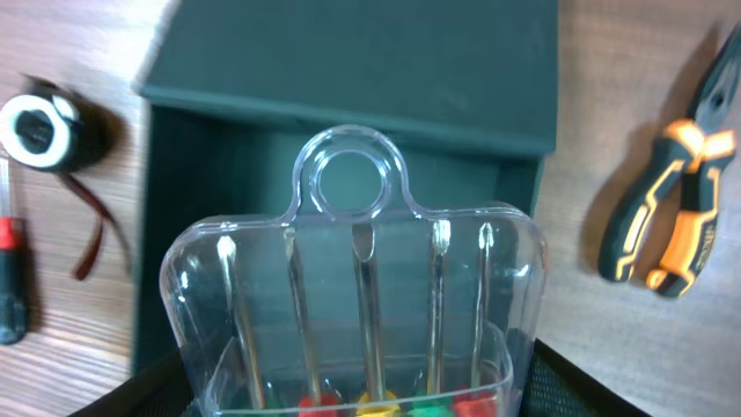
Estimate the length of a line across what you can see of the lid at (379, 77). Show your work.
Physical size ~ 20.2 cm
Opposite edges: (148, 77), (557, 77)
Size in the image = 557 - 148 = 409 px
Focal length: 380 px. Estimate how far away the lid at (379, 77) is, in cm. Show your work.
Distance = focal length * physical size / size in the image = 380 * 20.2 / 409 = 18.8 cm
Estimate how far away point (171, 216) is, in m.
0.216
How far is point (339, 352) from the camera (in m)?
0.077
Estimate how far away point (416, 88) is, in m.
0.181
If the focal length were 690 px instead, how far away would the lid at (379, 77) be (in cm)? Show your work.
Distance = focal length * physical size / size in the image = 690 * 20.2 / 409 = 34.1 cm
